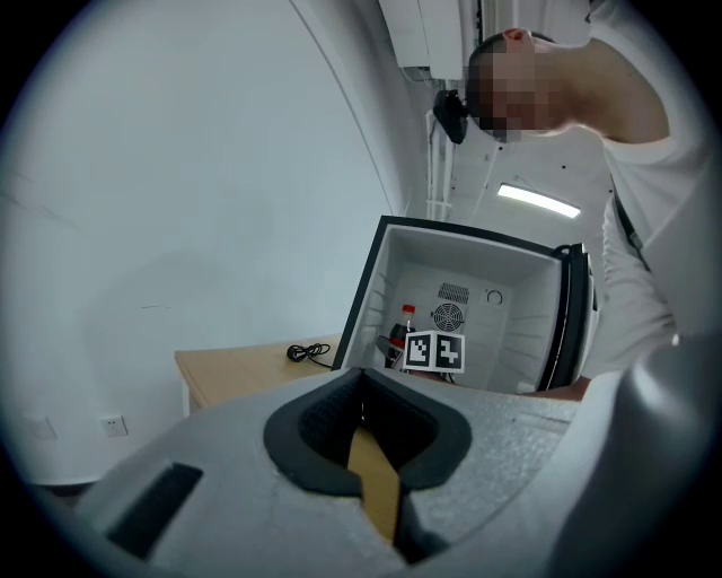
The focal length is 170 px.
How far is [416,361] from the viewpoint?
26.0cm

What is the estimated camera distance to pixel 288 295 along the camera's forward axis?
79.7 cm

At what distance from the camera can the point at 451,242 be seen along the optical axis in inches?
13.04

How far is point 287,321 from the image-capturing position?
808 mm

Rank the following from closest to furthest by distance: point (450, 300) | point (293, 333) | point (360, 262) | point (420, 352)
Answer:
point (420, 352)
point (450, 300)
point (293, 333)
point (360, 262)

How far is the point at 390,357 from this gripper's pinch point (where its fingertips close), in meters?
0.250

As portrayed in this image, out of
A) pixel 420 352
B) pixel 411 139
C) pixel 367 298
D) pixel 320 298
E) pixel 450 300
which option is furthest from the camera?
pixel 411 139

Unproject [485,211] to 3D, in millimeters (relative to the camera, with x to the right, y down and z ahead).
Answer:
(2800, -1702, 3189)

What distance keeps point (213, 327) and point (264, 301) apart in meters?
0.232

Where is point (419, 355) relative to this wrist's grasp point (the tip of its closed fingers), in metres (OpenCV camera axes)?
(0.085, 0.059, 0.151)

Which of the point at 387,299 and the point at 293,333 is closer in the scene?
the point at 387,299

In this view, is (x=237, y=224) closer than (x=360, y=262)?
Yes

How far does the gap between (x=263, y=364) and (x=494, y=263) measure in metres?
0.694

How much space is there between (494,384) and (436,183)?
95.64 inches

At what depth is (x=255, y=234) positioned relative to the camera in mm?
581

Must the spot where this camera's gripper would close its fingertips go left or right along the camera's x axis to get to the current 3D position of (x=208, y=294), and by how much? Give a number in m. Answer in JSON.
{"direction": "left", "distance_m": 0.527}

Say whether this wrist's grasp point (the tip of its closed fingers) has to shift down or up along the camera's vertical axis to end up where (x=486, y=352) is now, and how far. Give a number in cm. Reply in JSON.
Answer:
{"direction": "down", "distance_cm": 13.4}

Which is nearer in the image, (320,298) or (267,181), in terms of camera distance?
(267,181)

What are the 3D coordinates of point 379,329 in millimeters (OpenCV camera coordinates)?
(50, 122, 478)

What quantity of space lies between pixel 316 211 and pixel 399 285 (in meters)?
0.626

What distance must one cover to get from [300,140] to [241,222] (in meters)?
0.478

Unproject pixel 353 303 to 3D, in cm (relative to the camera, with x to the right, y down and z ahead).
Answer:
(-1.8, 3.6, 36.6)

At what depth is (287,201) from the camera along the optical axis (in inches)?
26.48

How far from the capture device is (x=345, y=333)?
0.359 m

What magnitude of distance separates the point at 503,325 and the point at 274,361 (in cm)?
71.3

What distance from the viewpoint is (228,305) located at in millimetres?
531

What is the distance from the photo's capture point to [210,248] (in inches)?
17.45
